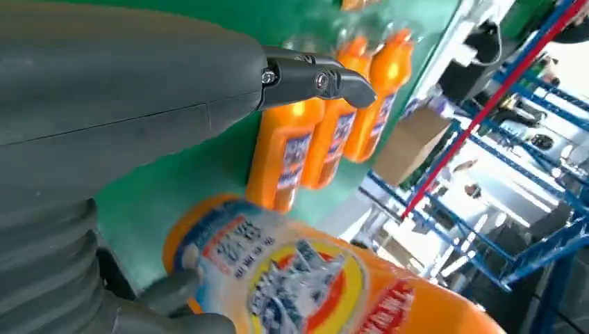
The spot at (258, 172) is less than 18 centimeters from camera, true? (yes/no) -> no
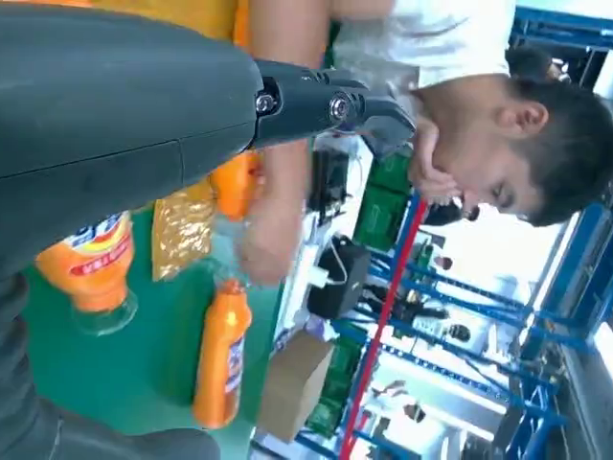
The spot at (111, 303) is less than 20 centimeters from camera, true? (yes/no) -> no
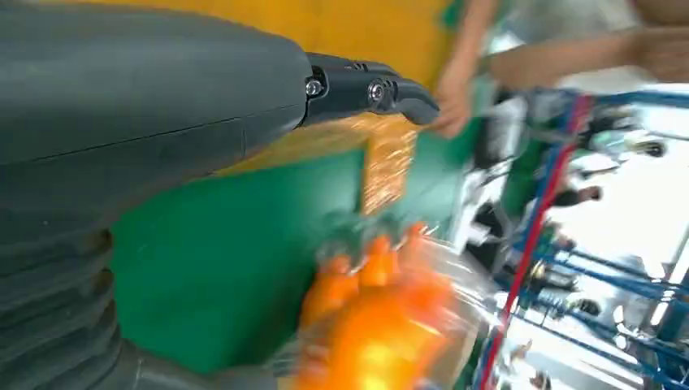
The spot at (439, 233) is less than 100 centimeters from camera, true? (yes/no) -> yes
